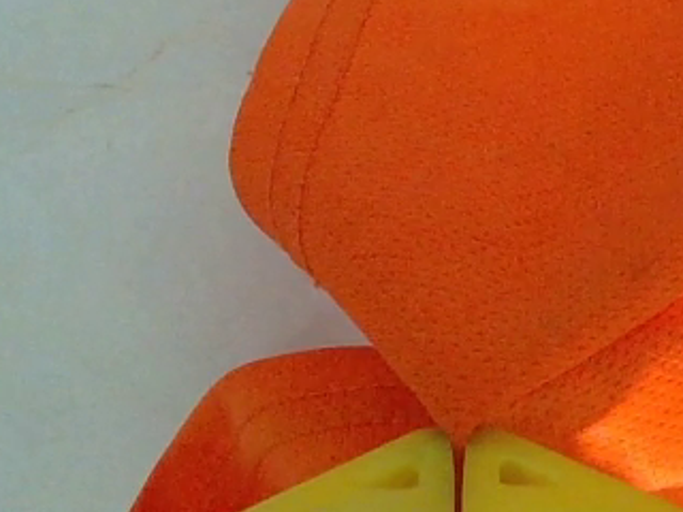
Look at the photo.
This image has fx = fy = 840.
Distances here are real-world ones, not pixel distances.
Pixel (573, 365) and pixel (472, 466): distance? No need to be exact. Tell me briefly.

The distance is about 24 mm.

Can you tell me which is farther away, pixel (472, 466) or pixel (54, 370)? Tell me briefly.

Pixel (54, 370) sits farther back.

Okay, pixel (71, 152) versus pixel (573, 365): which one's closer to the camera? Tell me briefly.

Should be pixel (573, 365).

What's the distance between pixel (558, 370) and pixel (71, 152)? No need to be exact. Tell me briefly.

I'd say 131 mm.

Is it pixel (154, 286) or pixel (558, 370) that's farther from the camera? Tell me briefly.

pixel (154, 286)

